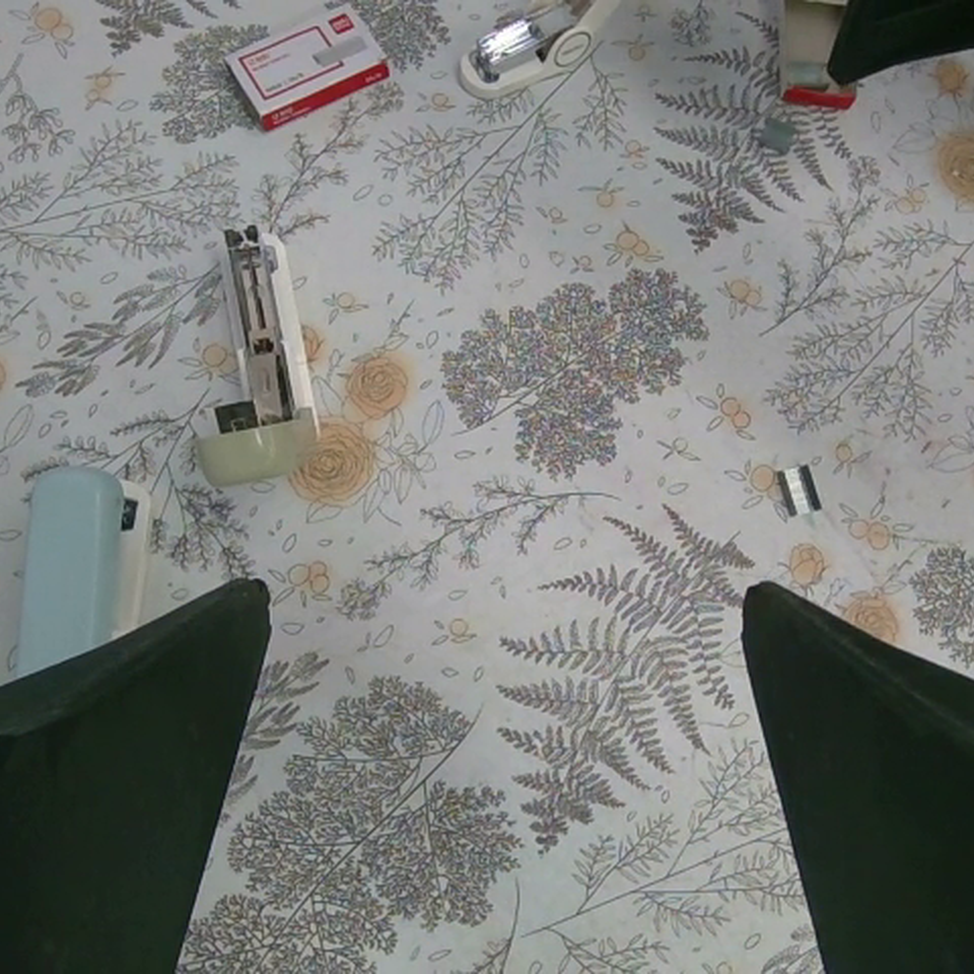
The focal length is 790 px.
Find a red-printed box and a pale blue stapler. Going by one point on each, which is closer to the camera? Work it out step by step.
Red-printed box: at (301, 70), depth ≈ 37.3 cm
Pale blue stapler: at (90, 518), depth ≈ 30.5 cm
Compare the depths: 30.5 < 37.3
Closer: pale blue stapler
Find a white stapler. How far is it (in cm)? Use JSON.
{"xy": [264, 435], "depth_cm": 27.9}
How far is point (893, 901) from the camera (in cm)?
9.1
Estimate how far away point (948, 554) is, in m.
0.37
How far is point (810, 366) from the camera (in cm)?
38.2
